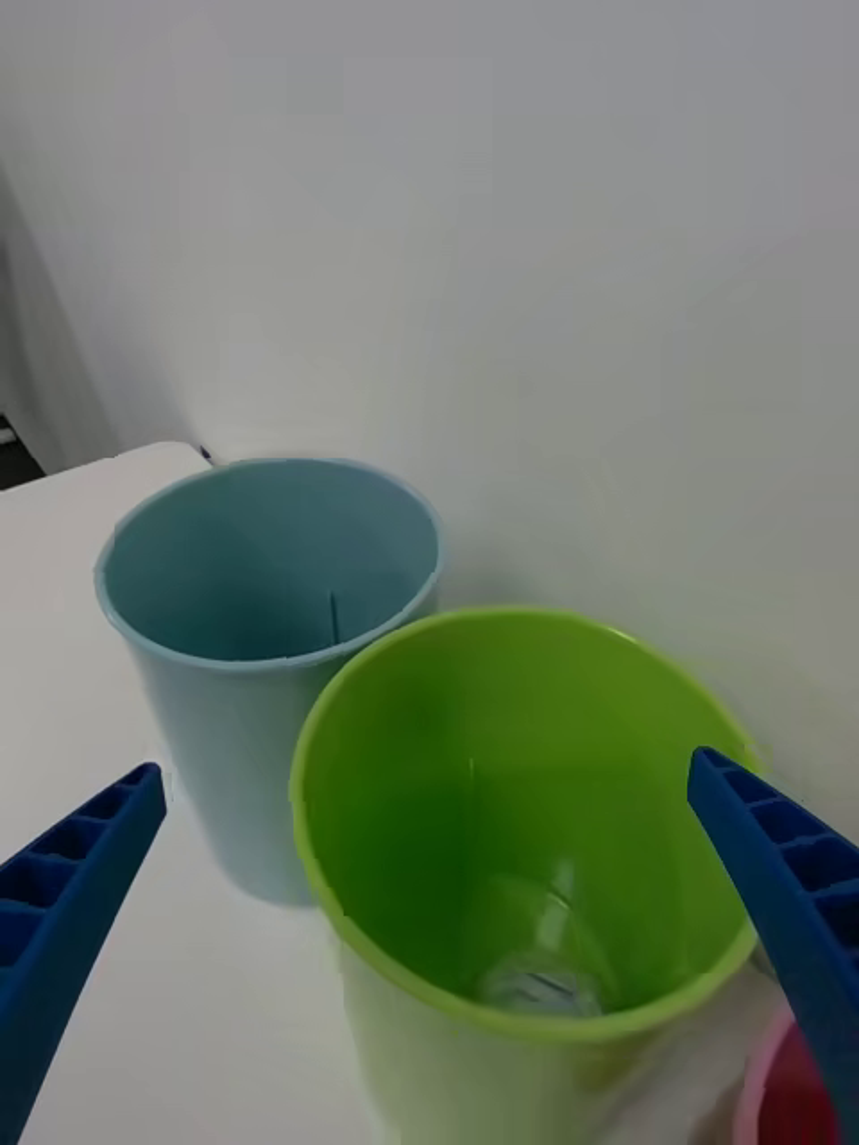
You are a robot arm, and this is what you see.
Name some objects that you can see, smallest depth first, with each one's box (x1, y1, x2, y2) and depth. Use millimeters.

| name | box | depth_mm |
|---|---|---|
| green plastic bin | [290, 608, 755, 1145] | 378 |
| light blue plastic bin | [95, 458, 442, 903] | 455 |

